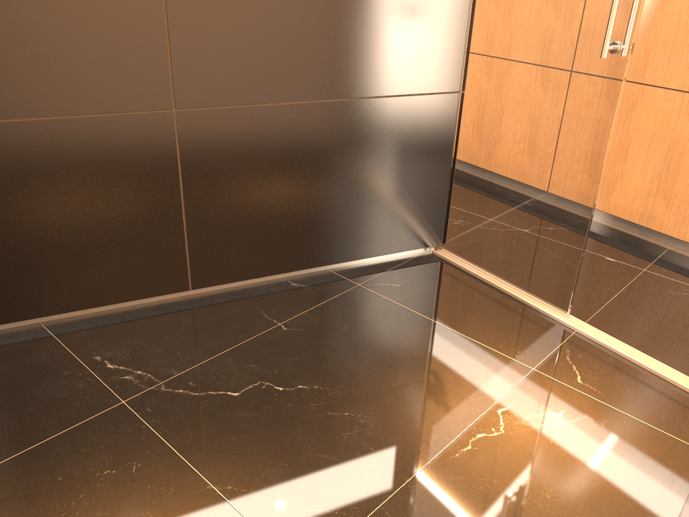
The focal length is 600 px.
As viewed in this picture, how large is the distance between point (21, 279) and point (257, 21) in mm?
1489

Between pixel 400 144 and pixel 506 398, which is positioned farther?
pixel 400 144

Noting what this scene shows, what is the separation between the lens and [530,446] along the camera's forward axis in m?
2.13

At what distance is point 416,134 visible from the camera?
10.2ft

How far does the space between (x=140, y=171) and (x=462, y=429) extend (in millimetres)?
1695

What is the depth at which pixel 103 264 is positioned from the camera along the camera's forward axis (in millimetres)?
2678

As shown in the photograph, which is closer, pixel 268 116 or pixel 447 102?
pixel 268 116

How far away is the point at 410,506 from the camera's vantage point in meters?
1.87

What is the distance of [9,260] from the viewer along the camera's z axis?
2.50 meters

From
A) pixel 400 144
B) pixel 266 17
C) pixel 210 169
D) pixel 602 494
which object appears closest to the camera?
pixel 602 494

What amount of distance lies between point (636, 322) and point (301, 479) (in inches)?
73.7

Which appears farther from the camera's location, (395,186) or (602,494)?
(395,186)

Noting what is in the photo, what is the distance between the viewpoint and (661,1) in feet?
11.0

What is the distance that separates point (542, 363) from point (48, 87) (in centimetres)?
230

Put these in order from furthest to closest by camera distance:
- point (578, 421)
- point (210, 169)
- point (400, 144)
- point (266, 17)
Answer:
point (400, 144), point (210, 169), point (266, 17), point (578, 421)

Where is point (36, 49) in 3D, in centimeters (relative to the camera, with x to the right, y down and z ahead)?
(-115, -78, 222)

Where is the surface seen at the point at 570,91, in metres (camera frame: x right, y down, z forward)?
(0.98, -0.73, 2.59)

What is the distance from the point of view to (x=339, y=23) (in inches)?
105

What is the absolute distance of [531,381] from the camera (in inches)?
96.9

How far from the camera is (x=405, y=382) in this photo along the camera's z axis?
2428 mm

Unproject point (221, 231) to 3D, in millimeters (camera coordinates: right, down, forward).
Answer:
(-588, -127, 2859)

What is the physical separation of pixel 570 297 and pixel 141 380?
197 cm

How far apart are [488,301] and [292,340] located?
105cm
